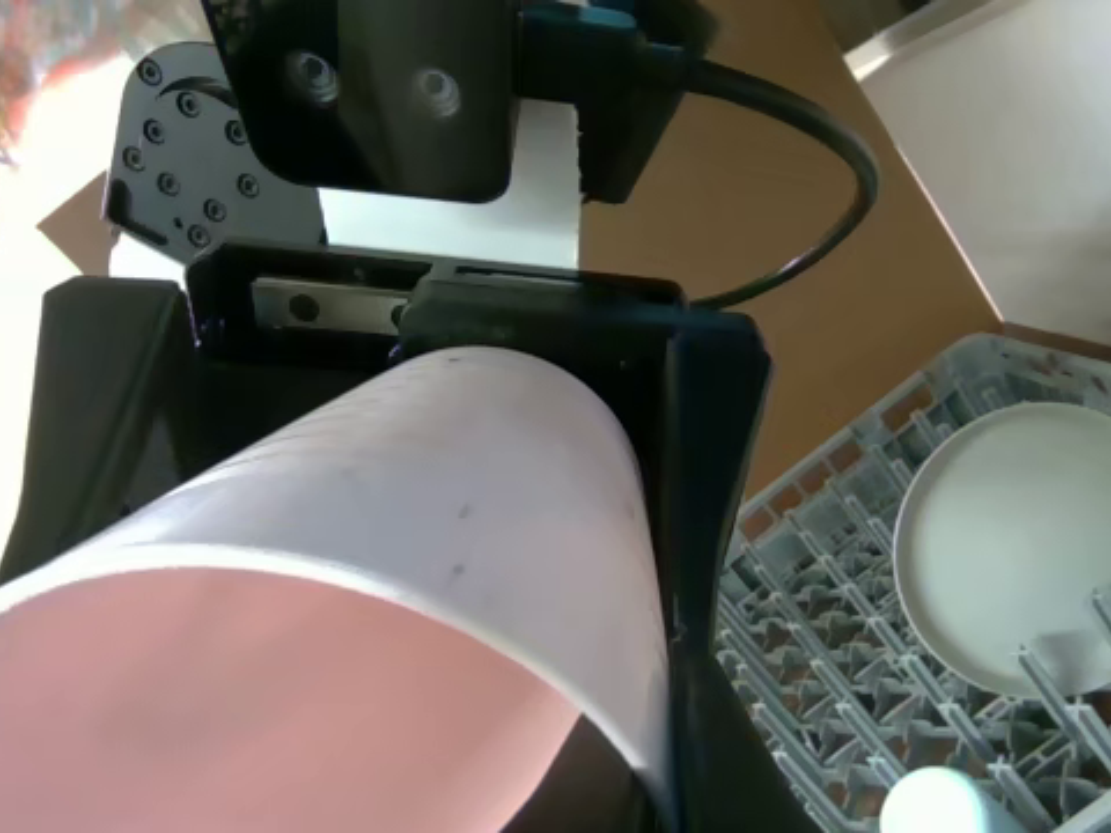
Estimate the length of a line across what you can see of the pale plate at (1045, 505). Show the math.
Real size: about 18.5 cm
Opposite edges: (999, 693), (1075, 409)
Size in the image = sqrt((1075 - 999)^2 + (693 - 409)^2) = 294 px
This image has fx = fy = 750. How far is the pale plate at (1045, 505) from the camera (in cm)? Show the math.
Depth = focal length * real size / size in the image = 750 * 18.5 / 294 = 47.2 cm
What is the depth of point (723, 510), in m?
0.12
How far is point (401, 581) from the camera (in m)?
0.07
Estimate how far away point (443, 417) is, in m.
0.10
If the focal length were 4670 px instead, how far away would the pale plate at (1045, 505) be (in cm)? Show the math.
Depth = focal length * real size / size in the image = 4670 * 18.5 / 294 = 293.9 cm
